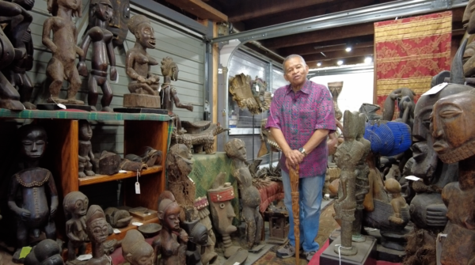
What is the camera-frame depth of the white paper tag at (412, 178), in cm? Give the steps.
Edges: (405, 176), (421, 179)
Real size across the view ≈ 9.3 cm
Size in pixels = √((421 − 405)² + (179 − 176)²) = 16 px
Focal length ≈ 300 px
Distance = focal length × real size ÷ size in pixels = 300 × 9.3 ÷ 16 = 174.4 cm
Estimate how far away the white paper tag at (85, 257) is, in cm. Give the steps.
Edges: (76, 258), (92, 256)
Real size across the view ≈ 10.0 cm
Size in pixels = √((92 − 76)² + (258 − 256)²) = 16 px
Distance = focal length × real size ÷ size in pixels = 300 × 10.0 ÷ 16 = 187.5 cm
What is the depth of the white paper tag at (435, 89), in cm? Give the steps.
Edges: (421, 95), (448, 83)
Real size across the view ≈ 14.5 cm
Size in pixels = √((448 − 421)² + (95 − 83)²) = 30 px
Distance = focal length × real size ÷ size in pixels = 300 × 14.5 ÷ 30 = 145.0 cm
